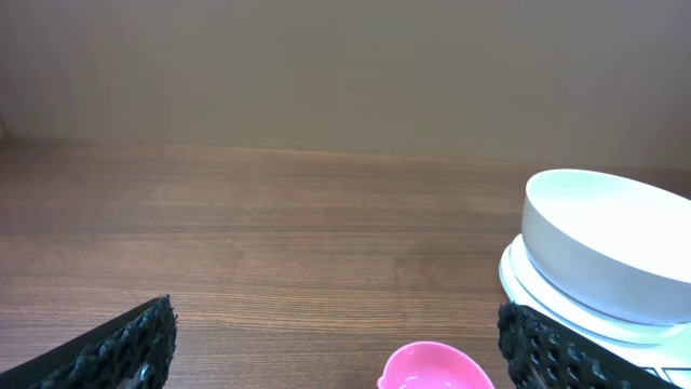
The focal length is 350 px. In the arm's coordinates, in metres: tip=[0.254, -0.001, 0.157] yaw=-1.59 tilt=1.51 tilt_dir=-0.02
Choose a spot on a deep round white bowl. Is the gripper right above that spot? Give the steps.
Deep round white bowl: pixel (606, 227)
Spot straight below the gripper: below the picture
Error right in the picture ≈ 0.273 m
Error up in the picture ≈ 0.226 m
Picture right, in the arm's axes = (cos(yaw), sin(yaw)) = (cos(-1.59), sin(-1.59)) = (-0.019, -1.000)
Picture up, in the arm's axes = (-sin(yaw), cos(yaw)) = (1.000, -0.019)
Move = error right × picture right + error up × picture up = 0.273 × (-0.019, -1.000) + 0.226 × (1.000, -0.019) = (0.221, -0.277) m
Target = tip + move = (0.254, -0.001) + (0.221, -0.277) = (0.475, -0.278) m
Distance to move = √(0.221² + (-0.277)²) = 0.354 m
Lined up (within 0.02 m)? 0.354 ≥ 0.02, so no
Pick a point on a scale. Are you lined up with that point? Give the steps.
Scale: pixel (653, 346)
Spot straight below the gripper: below the picture
Error right in the picture ≈ 0.254 m
Error up in the picture ≈ 0.115 m
Picture right, in the arm's axes = (cos(yaw), sin(yaw)) = (cos(-1.59), sin(-1.59)) = (-0.019, -1.000)
Picture up, in the arm's axes = (-sin(yaw), cos(yaw)) = (1.000, -0.019)
Move = error right × picture right + error up × picture up = 0.254 × (-0.019, -1.000) + 0.115 × (1.000, -0.019) = (0.110, -0.256) m
Target = tip + move = (0.254, -0.001) + (0.110, -0.256) = (0.364, -0.257) m
Distance to move = √(0.110² + (-0.256)²) = 0.279 m
Lined up (within 0.02 m)? 0.279 ≥ 0.02, so no
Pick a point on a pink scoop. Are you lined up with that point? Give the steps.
Pink scoop: pixel (428, 365)
Spot straight below the gripper: below the picture
Error right in the picture ≈ 0.069 m
Error up in the picture ≈ 0.093 m
Picture right, in the arm's axes = (cos(yaw), sin(yaw)) = (cos(-1.59), sin(-1.59)) = (-0.019, -1.000)
Picture up, in the arm's axes = (-sin(yaw), cos(yaw)) = (1.000, -0.019)
Move = error right × picture right + error up × picture up = 0.069 × (-0.019, -1.000) + 0.093 × (1.000, -0.019) = (0.092, -0.071) m
Target = tip + move = (0.254, -0.001) + (0.092, -0.071) = (0.346, -0.072) m
Distance to move = √(0.092² + (-0.071)²) = 0.116 m
Lined up (within 0.02 m)? 0.116 ≥ 0.02, so no
